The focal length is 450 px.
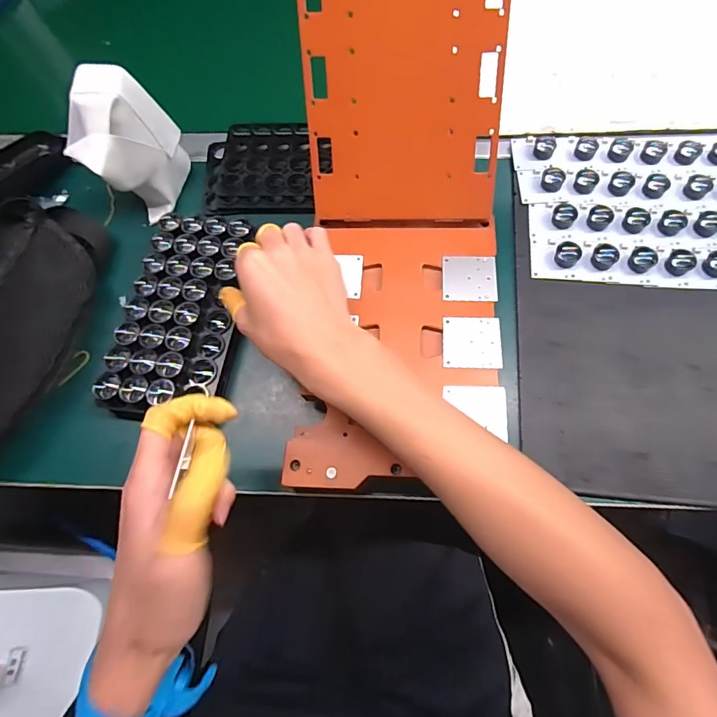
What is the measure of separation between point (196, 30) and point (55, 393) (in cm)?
76.4

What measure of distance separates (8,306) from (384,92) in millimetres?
387

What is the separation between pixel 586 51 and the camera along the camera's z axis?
0.493 m

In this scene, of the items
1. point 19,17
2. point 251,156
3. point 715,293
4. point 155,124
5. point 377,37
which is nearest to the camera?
point 377,37

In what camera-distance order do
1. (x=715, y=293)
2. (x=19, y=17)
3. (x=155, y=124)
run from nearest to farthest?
(x=715, y=293) → (x=155, y=124) → (x=19, y=17)

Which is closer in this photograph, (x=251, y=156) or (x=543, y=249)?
(x=543, y=249)

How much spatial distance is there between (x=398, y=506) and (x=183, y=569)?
0.307m

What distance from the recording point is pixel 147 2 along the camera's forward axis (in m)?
0.750

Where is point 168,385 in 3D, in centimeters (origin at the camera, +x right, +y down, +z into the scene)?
(-15.6, 1.9, 39.1)

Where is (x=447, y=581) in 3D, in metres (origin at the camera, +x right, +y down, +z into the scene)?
(0.092, 0.217, 0.472)

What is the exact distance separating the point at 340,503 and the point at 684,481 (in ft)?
1.071

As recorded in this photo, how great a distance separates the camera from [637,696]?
0.244 m

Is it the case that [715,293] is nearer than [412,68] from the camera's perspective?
No

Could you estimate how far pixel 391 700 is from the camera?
0.453 m

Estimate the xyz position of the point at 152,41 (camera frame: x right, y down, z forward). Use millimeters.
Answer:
(-385, -602, 816)

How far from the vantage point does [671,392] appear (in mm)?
363

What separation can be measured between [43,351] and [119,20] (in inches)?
28.35

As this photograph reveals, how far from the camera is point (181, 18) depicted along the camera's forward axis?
784mm

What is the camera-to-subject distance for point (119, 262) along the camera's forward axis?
0.465m

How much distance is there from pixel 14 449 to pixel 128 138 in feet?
0.926

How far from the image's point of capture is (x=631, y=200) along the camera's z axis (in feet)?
1.378

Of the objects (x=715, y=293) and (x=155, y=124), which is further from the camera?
(x=155, y=124)

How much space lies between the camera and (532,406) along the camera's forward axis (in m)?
0.379
